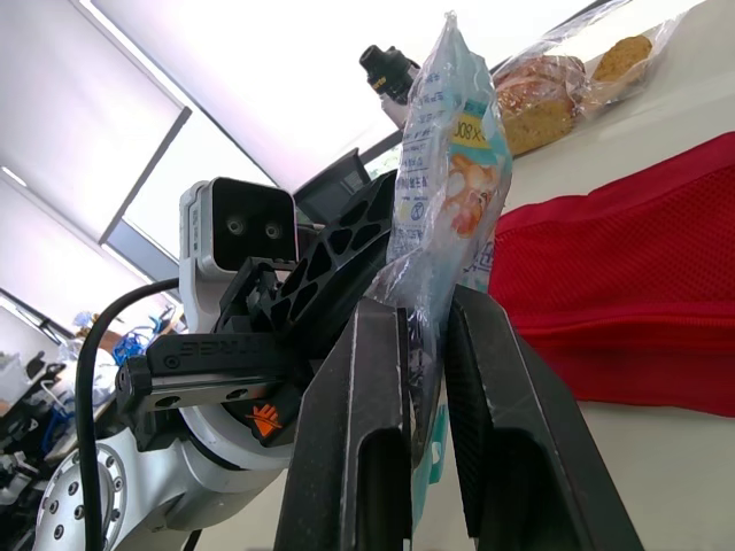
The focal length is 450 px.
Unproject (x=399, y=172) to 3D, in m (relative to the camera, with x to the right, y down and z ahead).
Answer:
(0.007, -0.023, 0.100)

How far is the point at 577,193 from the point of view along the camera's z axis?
1.342ft

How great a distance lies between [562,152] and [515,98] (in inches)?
3.45

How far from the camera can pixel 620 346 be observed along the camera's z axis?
24.5 centimetres

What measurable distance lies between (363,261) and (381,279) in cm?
3.0

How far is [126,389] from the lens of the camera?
12.1cm

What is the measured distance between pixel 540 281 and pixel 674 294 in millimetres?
97

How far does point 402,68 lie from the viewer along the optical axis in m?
0.665

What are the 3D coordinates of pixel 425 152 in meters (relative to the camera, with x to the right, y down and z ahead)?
(0.012, -0.026, 0.094)

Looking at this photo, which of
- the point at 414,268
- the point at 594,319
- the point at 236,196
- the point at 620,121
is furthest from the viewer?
the point at 620,121

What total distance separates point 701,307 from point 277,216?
20.7cm

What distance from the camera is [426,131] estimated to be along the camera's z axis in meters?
0.095

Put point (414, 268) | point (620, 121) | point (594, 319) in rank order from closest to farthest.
point (414, 268)
point (594, 319)
point (620, 121)

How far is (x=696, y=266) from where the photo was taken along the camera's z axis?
0.239 meters

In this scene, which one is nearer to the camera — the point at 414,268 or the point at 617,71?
the point at 414,268

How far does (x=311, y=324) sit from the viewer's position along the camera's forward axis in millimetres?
136

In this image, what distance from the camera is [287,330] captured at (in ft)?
0.452

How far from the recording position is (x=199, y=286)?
0.183 m

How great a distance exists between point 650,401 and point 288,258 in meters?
0.187

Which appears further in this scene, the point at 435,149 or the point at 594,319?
the point at 594,319

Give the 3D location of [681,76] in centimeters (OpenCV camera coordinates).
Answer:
(29.9, -19.3, 42.6)

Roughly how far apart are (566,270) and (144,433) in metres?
0.274

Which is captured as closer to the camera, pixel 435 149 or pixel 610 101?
pixel 435 149
